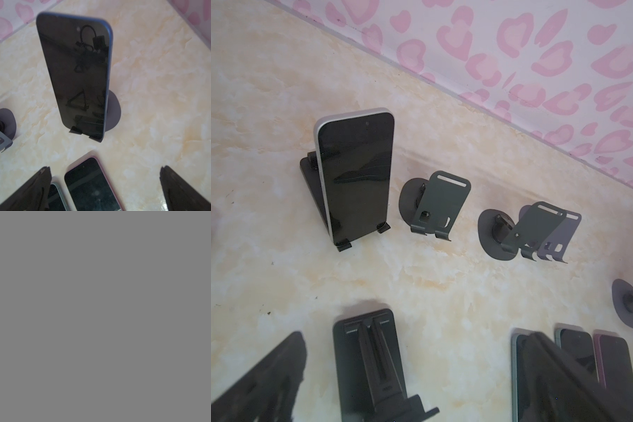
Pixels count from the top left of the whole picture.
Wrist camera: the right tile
- So how far away from us is the black phone stand seen at 308,173 in this picture?
- 0.303 m, roughly.
- What is the Euclidean distance between the white-edged phone seen at 357,175 and the spot at 374,401?
- They're about 0.184 m apart.
- Nearer to camera: the white-edged phone seen at 357,175, or the spot at 526,65?
- Looks like the white-edged phone seen at 357,175.
- The spot at 523,140 or the spot at 340,238: which one is farther away from the camera?
- Farther: the spot at 523,140
- How far does the spot at 328,363 lie from the point of view of this shot?
- It's about 0.250 m away.
